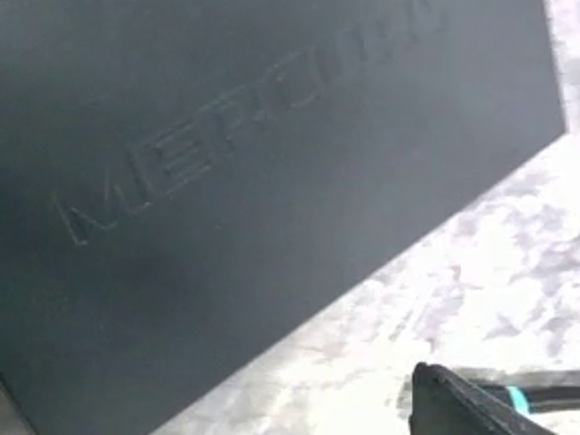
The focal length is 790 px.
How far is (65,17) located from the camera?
13.7cm

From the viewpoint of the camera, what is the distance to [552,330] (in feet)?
0.922

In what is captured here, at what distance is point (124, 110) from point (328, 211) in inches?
2.13

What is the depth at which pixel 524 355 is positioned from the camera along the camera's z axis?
27.5cm

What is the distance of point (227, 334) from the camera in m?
0.169

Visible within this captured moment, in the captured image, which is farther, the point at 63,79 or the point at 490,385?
the point at 490,385

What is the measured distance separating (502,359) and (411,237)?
0.094 metres

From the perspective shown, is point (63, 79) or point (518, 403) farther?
point (518, 403)

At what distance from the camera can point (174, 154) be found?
0.503 ft

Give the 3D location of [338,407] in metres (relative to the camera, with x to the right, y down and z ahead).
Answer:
(0.014, 0.055, 0.228)

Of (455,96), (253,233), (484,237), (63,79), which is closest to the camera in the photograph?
(63,79)

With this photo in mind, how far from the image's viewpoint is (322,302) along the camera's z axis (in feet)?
0.600

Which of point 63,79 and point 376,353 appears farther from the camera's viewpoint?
point 376,353

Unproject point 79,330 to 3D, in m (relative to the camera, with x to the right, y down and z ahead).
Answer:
(-0.040, 0.022, 0.148)

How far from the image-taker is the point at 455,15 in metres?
0.189

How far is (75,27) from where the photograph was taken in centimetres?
13.8

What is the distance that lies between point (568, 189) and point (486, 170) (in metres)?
0.076

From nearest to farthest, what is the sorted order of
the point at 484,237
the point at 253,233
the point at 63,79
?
the point at 63,79, the point at 253,233, the point at 484,237

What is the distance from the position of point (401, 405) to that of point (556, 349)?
7.4 cm

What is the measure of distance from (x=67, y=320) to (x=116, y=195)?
0.084 ft

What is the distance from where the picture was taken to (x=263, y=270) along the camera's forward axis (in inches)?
6.73

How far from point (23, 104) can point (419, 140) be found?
0.094 meters

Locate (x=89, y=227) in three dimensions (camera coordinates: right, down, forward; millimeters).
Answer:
(-37, 2, 146)
